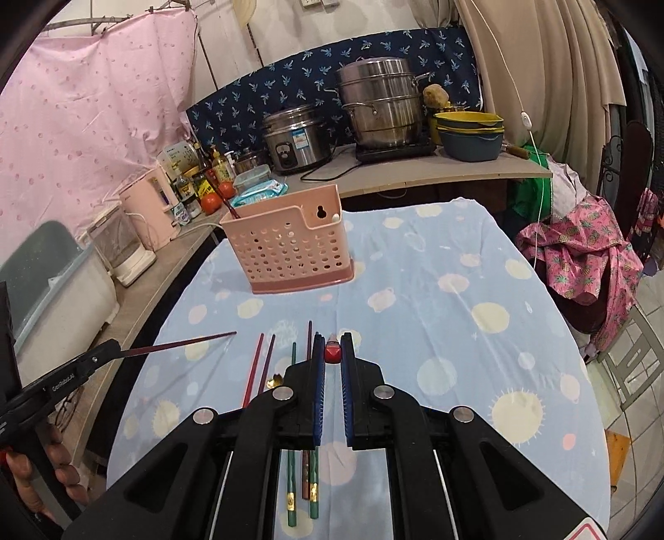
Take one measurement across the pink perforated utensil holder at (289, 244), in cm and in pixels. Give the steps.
Actual size ≈ 15.8 cm
Opposite edges: (276, 197), (298, 290)
Size in the image = √((298 − 276)² + (290 − 197)²) = 96 px
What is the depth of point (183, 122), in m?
0.99
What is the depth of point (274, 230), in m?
0.36
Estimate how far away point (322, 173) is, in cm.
84.9
